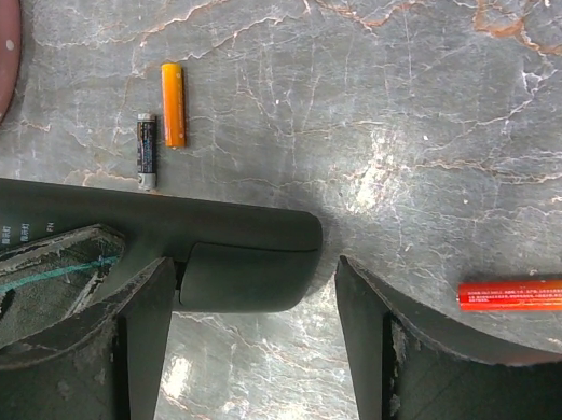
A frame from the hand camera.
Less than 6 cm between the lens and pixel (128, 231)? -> No
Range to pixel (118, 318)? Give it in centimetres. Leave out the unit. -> 9.0
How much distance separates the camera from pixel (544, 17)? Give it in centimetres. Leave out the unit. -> 14.8
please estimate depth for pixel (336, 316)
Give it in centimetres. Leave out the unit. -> 19.4
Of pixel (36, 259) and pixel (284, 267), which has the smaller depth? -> pixel (36, 259)
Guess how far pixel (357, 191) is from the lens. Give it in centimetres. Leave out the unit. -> 18.4
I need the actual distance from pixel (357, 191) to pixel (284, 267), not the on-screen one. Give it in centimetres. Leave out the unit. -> 4.7
